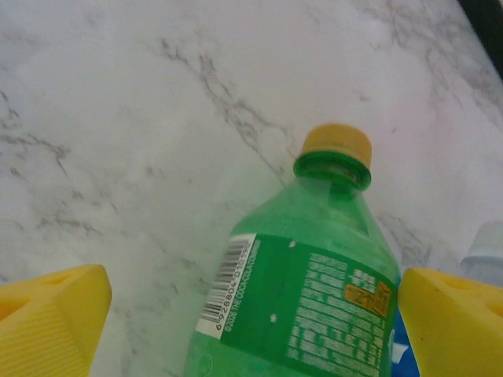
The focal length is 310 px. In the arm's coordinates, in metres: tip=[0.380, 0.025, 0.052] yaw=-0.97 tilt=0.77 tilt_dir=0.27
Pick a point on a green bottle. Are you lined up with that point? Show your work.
Green bottle: pixel (331, 236)
Where the gripper would land if lowered vertically: (253, 282)
Gap right in the picture ≈ 0.019 m
Gap up in the picture ≈ 0.014 m
Picture right, in the arm's axes = (cos(yaw), sin(yaw)) = (cos(-0.97), sin(-0.97)) = (0.565, -0.825)
Picture up, in the arm's axes = (-sin(yaw), cos(yaw)) = (0.825, 0.565)
Move = gap right · picture right + gap up · picture up = 0.019 · (0.565, -0.825) + 0.014 · (0.825, 0.565) = (0.022, -0.008) m
Goal = tip + move = (0.380, 0.025) + (0.022, -0.008) = (0.402, 0.017) m
Distance to move = √(0.022² + (-0.008)²) = 0.023 m
Lined up (within 0.02 m)? 0.023 ≥ 0.02, so no
